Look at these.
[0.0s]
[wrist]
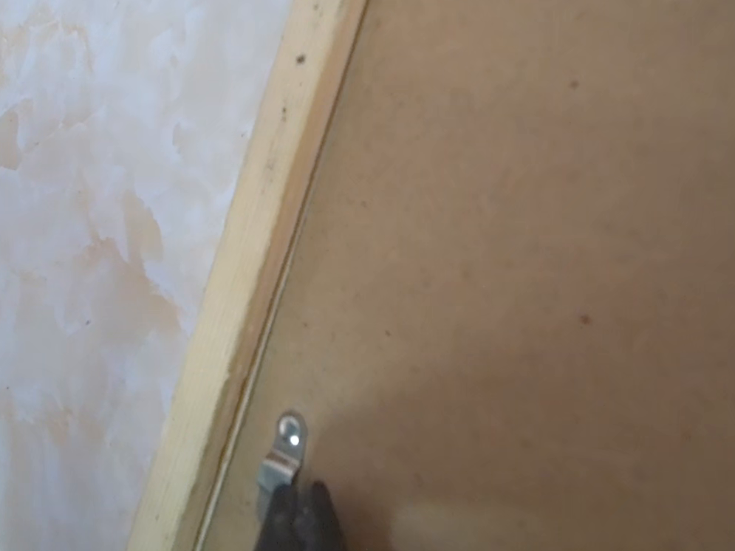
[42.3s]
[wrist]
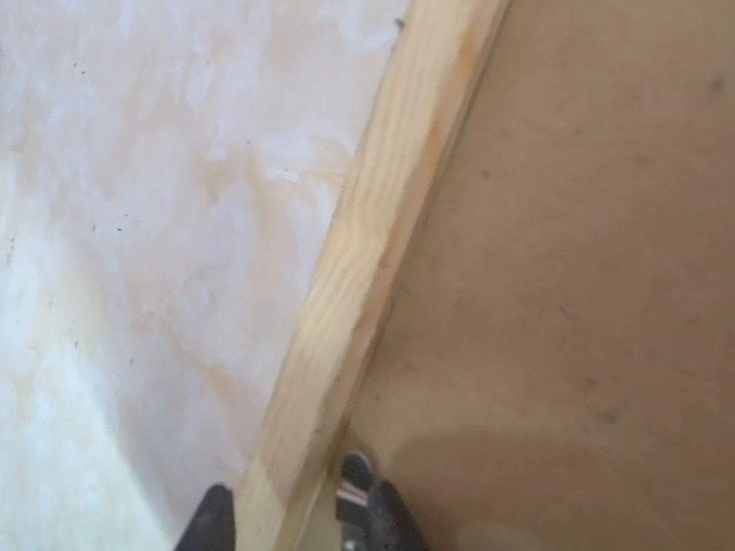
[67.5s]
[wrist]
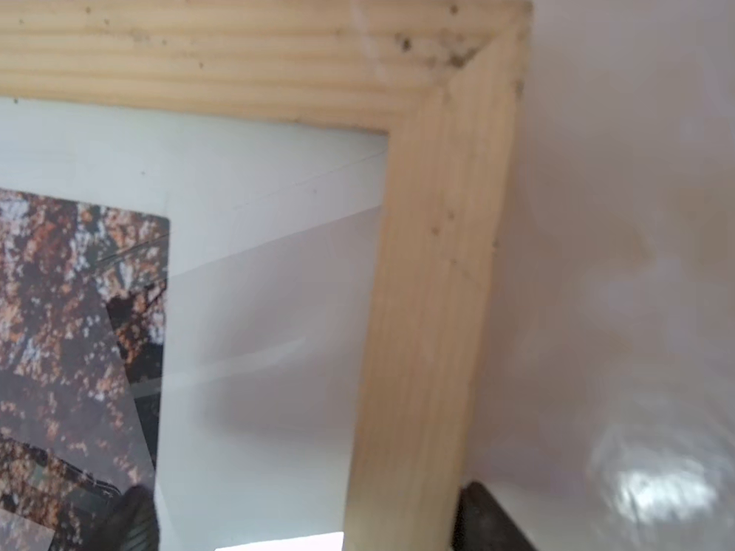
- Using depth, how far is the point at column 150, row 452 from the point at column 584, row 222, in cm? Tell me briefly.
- Roughly 11.4 cm in a straight line.
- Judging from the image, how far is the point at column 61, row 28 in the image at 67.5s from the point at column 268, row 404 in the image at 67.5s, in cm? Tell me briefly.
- Roughly 9.0 cm in a straight line.
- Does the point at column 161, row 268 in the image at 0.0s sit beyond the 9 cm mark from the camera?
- Yep
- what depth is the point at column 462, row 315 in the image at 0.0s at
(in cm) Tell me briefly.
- Depth: 9.2 cm.
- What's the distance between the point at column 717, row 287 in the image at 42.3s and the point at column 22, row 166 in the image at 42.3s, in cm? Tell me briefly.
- approx 29.9 cm
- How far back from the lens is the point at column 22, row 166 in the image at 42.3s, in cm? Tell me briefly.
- 24.7 cm from the camera.
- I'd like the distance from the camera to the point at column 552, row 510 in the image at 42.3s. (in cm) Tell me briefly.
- Depth: 9.0 cm.
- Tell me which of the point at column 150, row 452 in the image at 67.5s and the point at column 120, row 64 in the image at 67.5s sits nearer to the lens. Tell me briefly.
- Should be the point at column 120, row 64 in the image at 67.5s.
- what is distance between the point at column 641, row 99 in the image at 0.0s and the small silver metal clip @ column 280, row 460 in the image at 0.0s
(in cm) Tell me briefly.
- About 9.0 cm apart.
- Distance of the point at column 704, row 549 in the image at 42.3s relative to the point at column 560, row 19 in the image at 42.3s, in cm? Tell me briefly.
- Somewhere around 7.8 cm.
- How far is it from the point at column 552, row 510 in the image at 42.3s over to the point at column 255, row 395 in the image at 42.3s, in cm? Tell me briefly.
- Roughly 7.9 cm in a straight line.
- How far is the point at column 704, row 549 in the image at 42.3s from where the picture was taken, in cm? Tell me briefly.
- Around 8.0 cm.
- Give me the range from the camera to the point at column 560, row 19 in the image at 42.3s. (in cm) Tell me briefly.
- I'd estimate 8.7 cm.
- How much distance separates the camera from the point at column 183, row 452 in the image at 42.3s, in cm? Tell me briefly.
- Depth: 15.8 cm.
